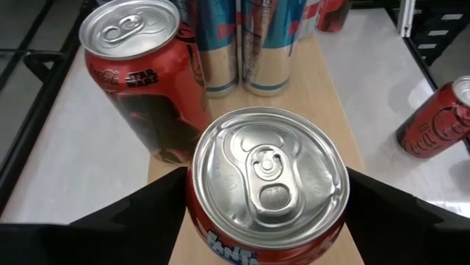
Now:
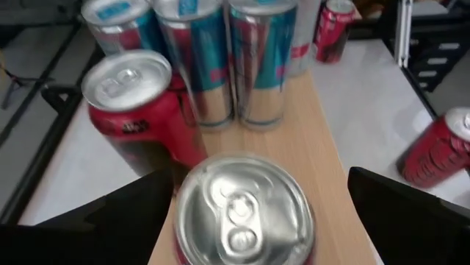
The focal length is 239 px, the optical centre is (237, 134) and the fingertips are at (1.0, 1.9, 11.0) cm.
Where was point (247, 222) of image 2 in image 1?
[276, 176]
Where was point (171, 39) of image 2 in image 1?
out of view
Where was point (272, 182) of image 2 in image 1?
[297, 135]
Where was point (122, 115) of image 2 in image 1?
[125, 64]
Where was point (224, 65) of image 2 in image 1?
[232, 21]
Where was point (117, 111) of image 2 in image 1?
[119, 59]
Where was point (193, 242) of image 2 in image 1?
[215, 203]
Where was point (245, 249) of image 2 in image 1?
[278, 205]
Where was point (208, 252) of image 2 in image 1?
[235, 212]
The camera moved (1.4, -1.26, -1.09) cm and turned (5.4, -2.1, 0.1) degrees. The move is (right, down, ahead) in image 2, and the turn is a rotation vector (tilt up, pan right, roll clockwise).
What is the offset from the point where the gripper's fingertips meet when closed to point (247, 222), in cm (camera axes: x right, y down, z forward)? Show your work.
Same point in image 1: (276, 176)
Lens distortion: small
With the camera's turn undone = (276, 176) rotated by (-5.4, 2.1, -0.1) degrees = (286, 200)
Shift in x = 286 - 247 = 39 px
Pixels from centre = 286 - 237 = 49 px
Depth = (focal length * move right - pixels from centre * move ahead) / shift = (239 * 1.4 - 49 * (-1.09)) / 39 = (334.6 - (-53.41)) / 39 = 388.01 / 39 = 9.9 cm
Right of the camera = (x - centre x) * depth / focal length = (247 - 237) * 9.9 / 239 = 0.4 cm
Down from the camera = (y - centre y) * depth / focal length = (222 - 134) * 9.9 / 239 = 3.6 cm
From the fingertips = (right, down, depth) - fingertips = (0.4, 3.6, 9.9) - (1.0, 1.9, 11.0) = (-0.6, 1.7, -1.1) cm
Is that point where the fingertips would close? maybe
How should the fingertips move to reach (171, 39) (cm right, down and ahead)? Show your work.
Same point in image 1: out of view, so can't triangulate
Depth by eye ~ 17.8 cm
Right of the camera = (x - centre x) * depth / focal length = (171 - 237) * 17.8 / 239 = -4.9 cm
Down from the camera = (y - centre y) * depth / focal length = (39 - 134) * 17.8 / 239 = -7.1 cm
From the fingertips = (right, down, depth) - fingertips = (-4.9, -7.1, 17.8) - (1.0, 1.9, 11.0) = (-5.9, -9.0, 6.8) cm
Is that point where the fingertips would close? no
